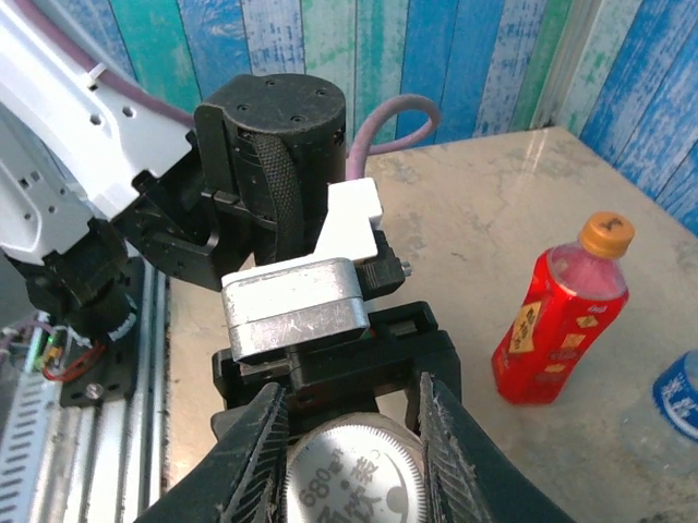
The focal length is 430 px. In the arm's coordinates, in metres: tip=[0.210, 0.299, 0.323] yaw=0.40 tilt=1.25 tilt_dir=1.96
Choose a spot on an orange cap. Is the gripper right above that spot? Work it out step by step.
Orange cap: at (606, 234)
Spot straight below the gripper: below the image
Offset right in the image ≈ 0.170 m
Offset up in the image ≈ 0.164 m
Image right, in the arm's axes = (cos(yaw), sin(yaw)) = (cos(0.40), sin(0.40)) = (0.921, 0.389)
Image up, in the arm's axes = (-sin(yaw), cos(yaw)) = (-0.389, 0.921)
Move = offset right · image right + offset up · image up = 0.170 · (0.921, 0.389) + 0.164 · (-0.389, 0.921) = (0.093, 0.217) m
Goal = tip + move = (0.210, 0.299) + (0.093, 0.217) = (0.303, 0.516) m
Distance to move = √(0.093² + 0.217²) = 0.236 m
Lined up (within 0.02 m)? 0.236 ≥ 0.02, so no
